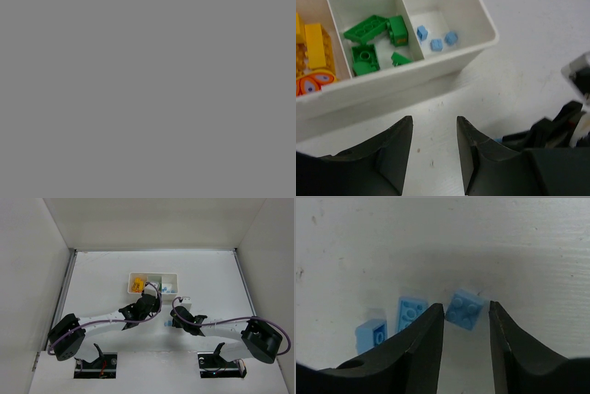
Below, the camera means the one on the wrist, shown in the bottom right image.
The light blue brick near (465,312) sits 0.6cm from the gripper's fingertips.
